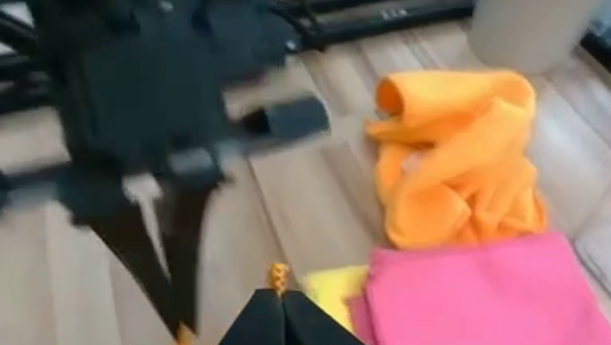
[request] From where the camera sits, does pixel (x=278, y=134) lie nearer than pixel (x=106, y=261)?
[reply] Yes
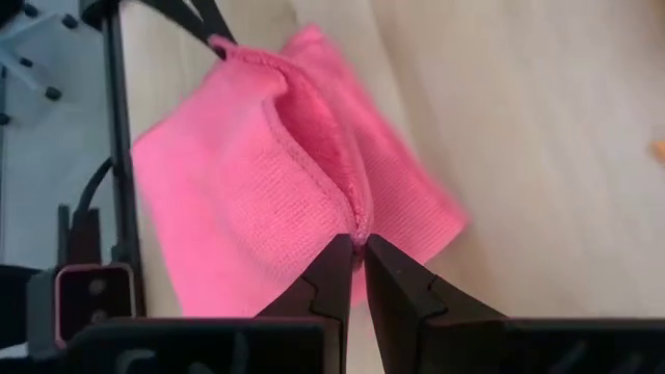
[request] From where the camera sits, does pixel (x=56, y=158) lie nearer than pixel (x=463, y=279)?
[reply] No
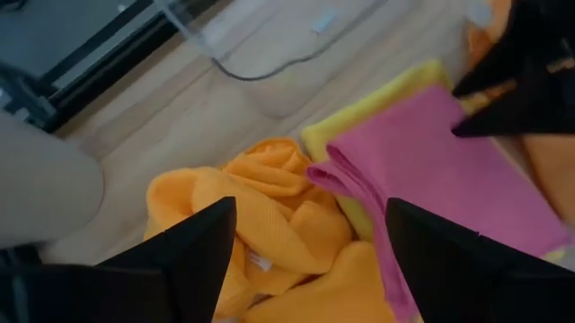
[request] From where the camera sits, does pixel (x=128, y=151) lie nearer than pixel (x=420, y=76)?
[reply] No
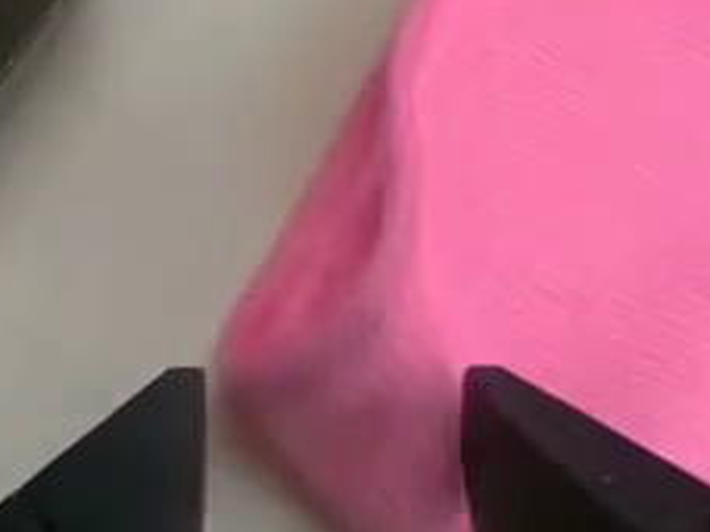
[request] From where the camera sits, does pixel (x=54, y=508) lie nearer than pixel (x=322, y=396)?
[reply] Yes
